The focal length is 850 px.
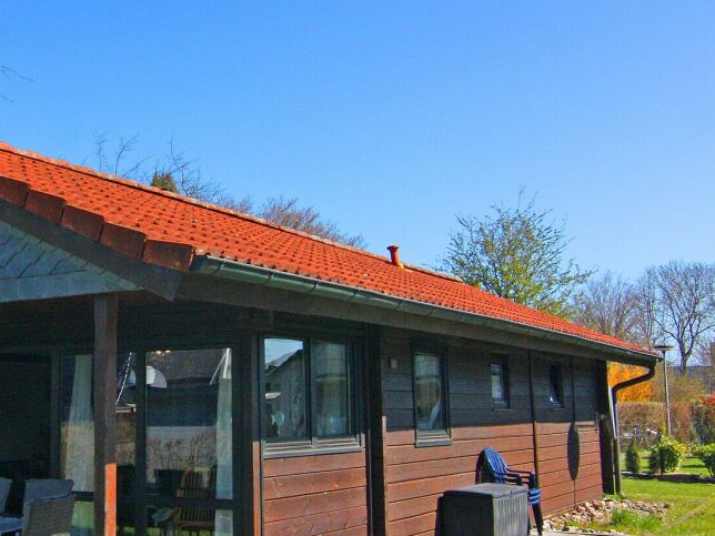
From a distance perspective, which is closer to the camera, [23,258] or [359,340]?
[23,258]

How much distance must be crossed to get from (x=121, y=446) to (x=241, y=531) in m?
1.34

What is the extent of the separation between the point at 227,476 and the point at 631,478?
1596cm

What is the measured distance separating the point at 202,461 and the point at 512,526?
4.28m

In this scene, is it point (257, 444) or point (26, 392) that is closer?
point (257, 444)

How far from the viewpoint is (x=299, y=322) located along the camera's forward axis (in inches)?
280

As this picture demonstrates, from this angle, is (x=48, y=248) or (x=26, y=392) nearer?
(x=48, y=248)

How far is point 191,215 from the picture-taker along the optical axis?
25.4ft

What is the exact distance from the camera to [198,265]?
188 inches

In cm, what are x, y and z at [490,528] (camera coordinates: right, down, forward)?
(138, 273, 887)

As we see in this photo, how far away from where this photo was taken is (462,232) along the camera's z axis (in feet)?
96.1

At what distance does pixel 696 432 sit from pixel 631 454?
176 inches

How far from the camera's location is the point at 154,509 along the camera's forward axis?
667 cm

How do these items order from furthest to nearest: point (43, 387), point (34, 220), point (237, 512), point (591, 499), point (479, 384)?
point (591, 499) → point (479, 384) → point (43, 387) → point (237, 512) → point (34, 220)

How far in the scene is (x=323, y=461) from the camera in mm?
7166

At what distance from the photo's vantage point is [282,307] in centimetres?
612

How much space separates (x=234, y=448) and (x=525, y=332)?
4701mm

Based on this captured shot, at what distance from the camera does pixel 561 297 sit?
28081mm

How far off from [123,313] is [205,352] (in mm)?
881

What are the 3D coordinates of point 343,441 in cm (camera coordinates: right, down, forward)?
(-12, 154, 749)

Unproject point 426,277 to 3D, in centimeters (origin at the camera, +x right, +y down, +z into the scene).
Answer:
(101, 17, 1292)

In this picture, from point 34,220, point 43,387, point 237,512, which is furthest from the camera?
point 43,387

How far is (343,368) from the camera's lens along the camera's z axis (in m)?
7.71
